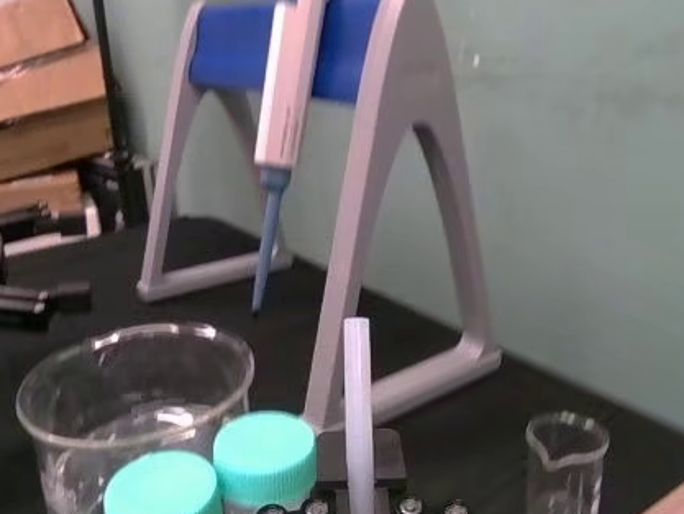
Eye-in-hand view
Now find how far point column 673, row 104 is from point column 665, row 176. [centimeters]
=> 7.2cm
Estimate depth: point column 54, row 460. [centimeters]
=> 23.0cm
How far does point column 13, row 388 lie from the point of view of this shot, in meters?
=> 0.482m
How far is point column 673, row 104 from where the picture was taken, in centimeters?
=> 62.2cm
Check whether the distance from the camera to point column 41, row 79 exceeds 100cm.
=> yes
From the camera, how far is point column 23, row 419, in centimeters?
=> 23.6cm
